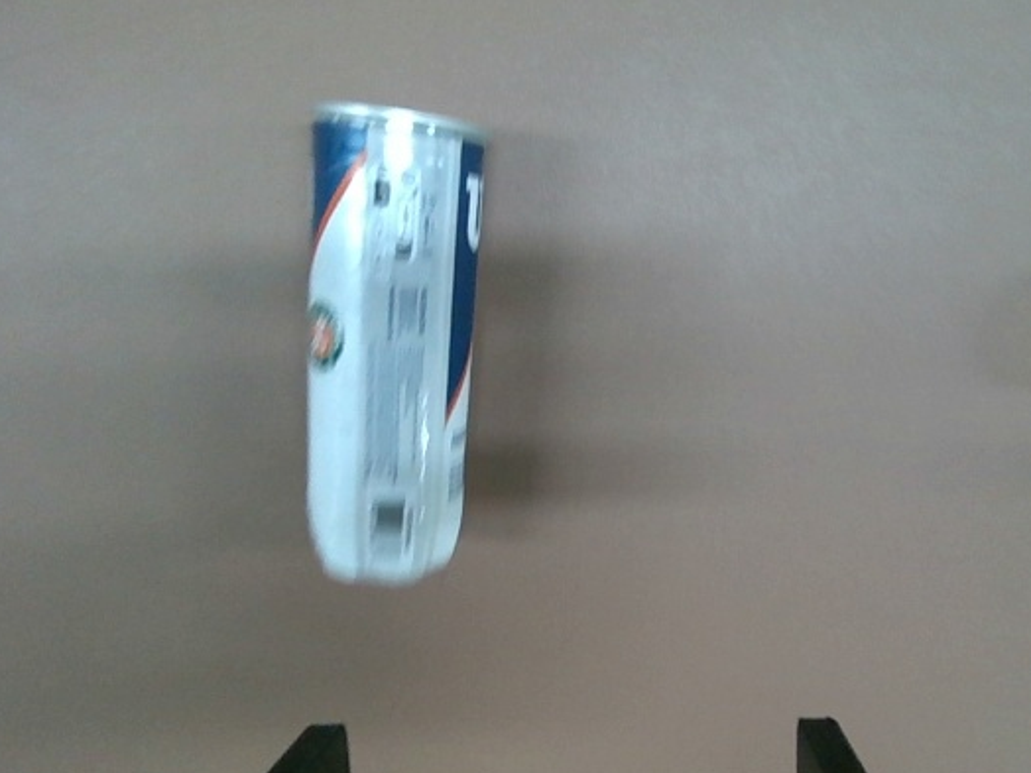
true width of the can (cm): 6.9
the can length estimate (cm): 20.9
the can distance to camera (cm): 30.7
